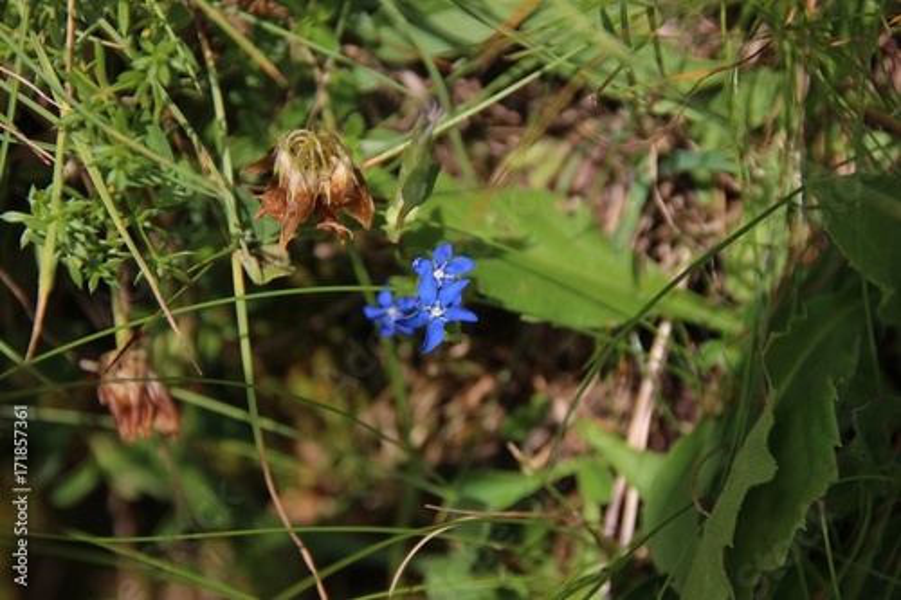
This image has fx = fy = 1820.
Give your best guess for how wide the broad green leaf seen at column 552, row 262 is.
0.022 m
Give your best guess for how wide the withered seed pod seen at column 312, row 184 is.
0.020 m or so.
Measure longest side of the blue flower cluster seen at column 427, row 300.
Probably 0.020 m.
How far off is the blue flower cluster seen at column 427, row 300 from whoever took this picture?
About 0.301 m.
When you look at this picture and think about how far things are from the camera, which would you say is nearer, the broad green leaf seen at column 552, row 262 or the serrated leaf seen at column 797, row 431?
The serrated leaf is closer to the camera.
